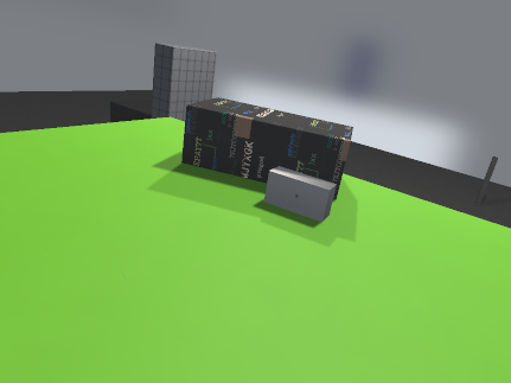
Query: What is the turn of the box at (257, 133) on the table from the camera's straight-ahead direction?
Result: 77°
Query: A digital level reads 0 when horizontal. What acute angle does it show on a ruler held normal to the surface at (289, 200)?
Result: 1°
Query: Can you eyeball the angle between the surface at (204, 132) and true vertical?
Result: 0°
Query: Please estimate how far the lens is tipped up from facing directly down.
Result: 68°
